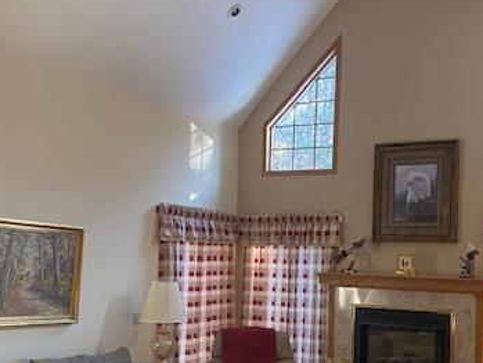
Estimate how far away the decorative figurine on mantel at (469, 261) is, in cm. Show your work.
Edge pixels: (472, 243), (464, 278)
True size ≈ 37.0 cm
Size in the image = √((472 − 464)² + (278 − 243)²) = 36 px
Focal length ≈ 610 px
Distance = focal length × true size ÷ size in the image = 610 × 37.0 ÷ 36 = 626.9 cm
